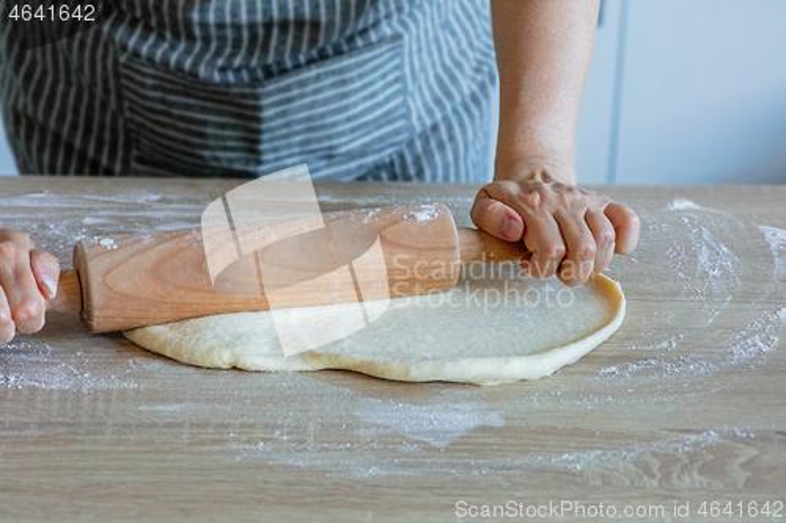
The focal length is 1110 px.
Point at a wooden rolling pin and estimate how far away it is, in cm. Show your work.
Pixel: (293, 261)
Endpoints: (47, 303), (519, 242)
Size in the image = sqrt((519 - 47)^2 + (303 - 242)^2) = 476 px
Physical size ≈ 28.9 cm
Depth = focal length * physical size / size in the image = 1110 * 28.9 / 476 = 67.4 cm
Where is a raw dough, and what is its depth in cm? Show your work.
Pixel: (422, 336)
Endpoints: (134, 341), (620, 322)
Size in the image = sqrt((620 - 134)^2 + (341 - 322)^2) = 486 px
Physical size ≈ 29.2 cm
Depth = focal length * physical size / size in the image = 1110 * 29.2 / 486 = 66.7 cm
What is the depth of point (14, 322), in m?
0.62
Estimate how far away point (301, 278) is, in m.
0.68
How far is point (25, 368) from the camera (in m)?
0.65
